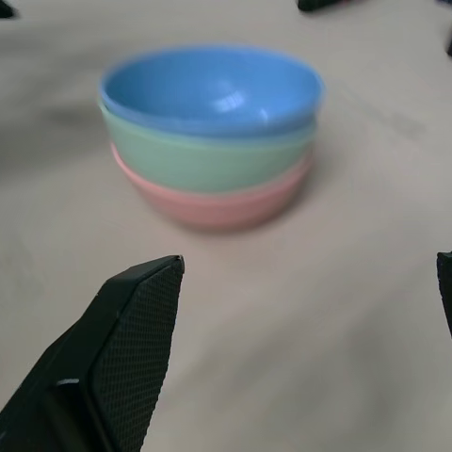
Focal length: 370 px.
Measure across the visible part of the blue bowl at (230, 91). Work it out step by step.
True span ≈ 14.1 cm
Endpoints: (101, 91), (323, 91)
Span in the image = 323 − 101 = 222 px
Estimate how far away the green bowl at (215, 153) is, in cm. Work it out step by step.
True span ≈ 10.7 cm
Endpoints: (115, 145), (298, 160)
Span in the image = √((298 − 115)² + (160 − 145)²) = 184 px
Distance = focal length × true span ÷ span in the image = 370 × 10.7 ÷ 184 = 21.5 cm
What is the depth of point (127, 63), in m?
0.24
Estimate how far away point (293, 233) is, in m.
0.27
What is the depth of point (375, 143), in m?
0.35
